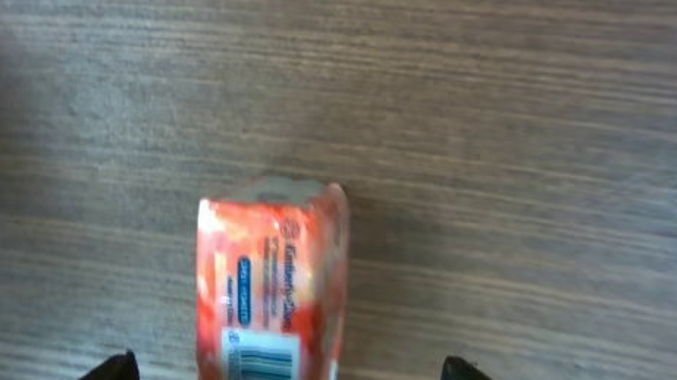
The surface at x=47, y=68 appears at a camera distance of 14.1cm.
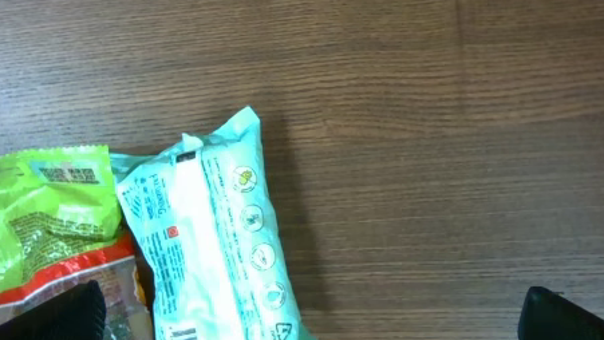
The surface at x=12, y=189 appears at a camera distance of 22.8cm.
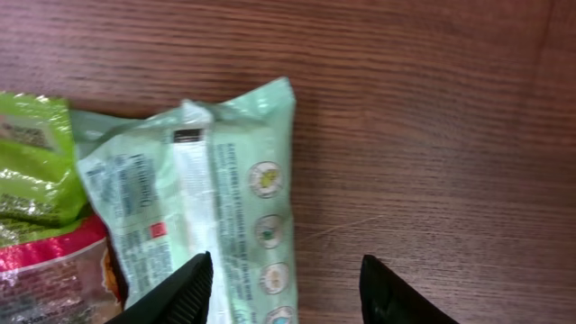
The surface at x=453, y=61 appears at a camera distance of 12.7cm.
